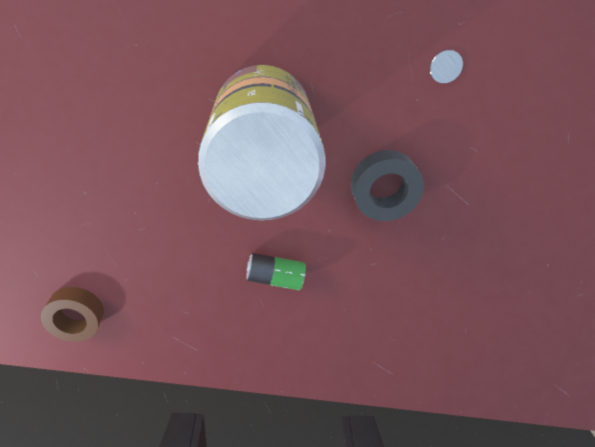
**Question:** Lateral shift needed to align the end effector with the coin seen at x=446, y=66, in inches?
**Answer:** 5 in to the right

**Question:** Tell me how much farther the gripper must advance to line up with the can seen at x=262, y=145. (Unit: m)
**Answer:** about 0.16 m

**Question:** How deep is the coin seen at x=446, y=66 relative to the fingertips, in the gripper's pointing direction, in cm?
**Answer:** about 27 cm

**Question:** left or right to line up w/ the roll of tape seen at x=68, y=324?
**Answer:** left

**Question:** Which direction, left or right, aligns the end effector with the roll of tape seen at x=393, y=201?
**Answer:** right

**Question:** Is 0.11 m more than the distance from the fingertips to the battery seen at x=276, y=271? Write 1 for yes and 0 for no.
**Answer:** 0

